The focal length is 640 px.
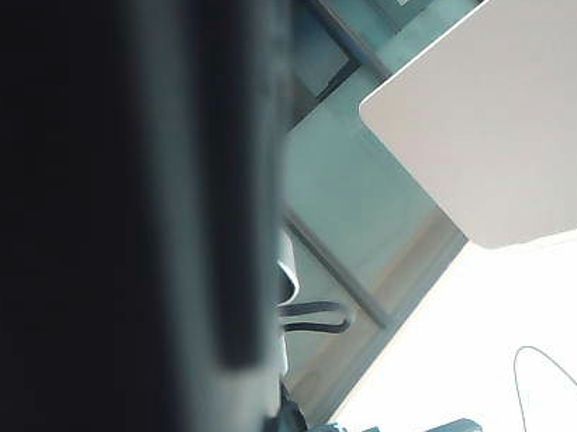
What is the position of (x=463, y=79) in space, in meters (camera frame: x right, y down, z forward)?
(0.222, -0.173, 0.800)

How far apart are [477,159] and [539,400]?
353 mm

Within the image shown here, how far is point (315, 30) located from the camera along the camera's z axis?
375.0 centimetres

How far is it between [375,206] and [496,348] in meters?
2.927

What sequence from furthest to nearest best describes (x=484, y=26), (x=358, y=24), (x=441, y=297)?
(x=358, y=24) → (x=441, y=297) → (x=484, y=26)

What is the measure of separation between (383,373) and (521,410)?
1.155ft

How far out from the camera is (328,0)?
3769 millimetres

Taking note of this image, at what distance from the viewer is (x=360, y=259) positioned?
3672 millimetres

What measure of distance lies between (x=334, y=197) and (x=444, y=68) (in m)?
2.894

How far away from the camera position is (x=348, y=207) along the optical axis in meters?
3.706

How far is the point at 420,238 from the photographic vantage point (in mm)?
3738

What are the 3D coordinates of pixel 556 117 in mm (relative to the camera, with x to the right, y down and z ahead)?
(318, -117, 750)

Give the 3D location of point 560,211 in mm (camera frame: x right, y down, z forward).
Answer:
(371, -6, 867)

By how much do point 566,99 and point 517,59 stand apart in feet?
0.235

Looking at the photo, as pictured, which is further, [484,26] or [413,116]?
[413,116]

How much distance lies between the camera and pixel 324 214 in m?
3.679

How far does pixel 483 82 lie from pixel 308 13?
3.151 meters

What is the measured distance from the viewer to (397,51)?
3.784 m

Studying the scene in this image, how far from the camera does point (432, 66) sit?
2.685ft

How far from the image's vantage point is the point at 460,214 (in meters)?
1.023

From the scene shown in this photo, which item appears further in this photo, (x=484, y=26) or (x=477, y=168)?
(x=477, y=168)

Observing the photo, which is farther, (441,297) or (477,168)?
(441,297)

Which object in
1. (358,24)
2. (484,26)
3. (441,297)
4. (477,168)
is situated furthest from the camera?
(358,24)
